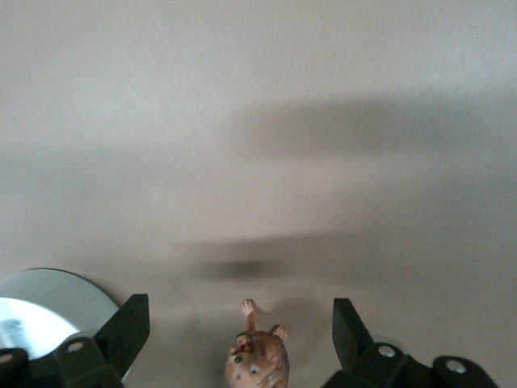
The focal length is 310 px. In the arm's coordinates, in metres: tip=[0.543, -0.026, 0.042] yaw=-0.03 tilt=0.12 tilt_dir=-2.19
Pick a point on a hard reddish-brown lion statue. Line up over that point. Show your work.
Hard reddish-brown lion statue: at (258, 356)
Where the gripper would land: (250, 277)
Offset right in the picture ~ 0.010 m
Offset up in the picture ~ -0.013 m
Picture right, in the arm's axes = (cos(yaw), sin(yaw)) = (cos(-0.03), sin(-0.03)) = (1.000, -0.030)
Picture up, in the arm's axes = (-sin(yaw), cos(yaw)) = (0.030, 1.000)
Move = offset right * picture right + offset up * picture up = 0.010 * (1.000, -0.030) + (-0.013) * (0.030, 1.000) = (0.010, -0.013) m
New position = tip + move = (0.543, -0.026) + (0.010, -0.013) = (0.553, -0.039) m
Distance to move = sqrt(0.010**2 + (-0.013)**2) = 0.016 m
Lined up already (within 0.02 m)? 0.016 < 0.02, so yes
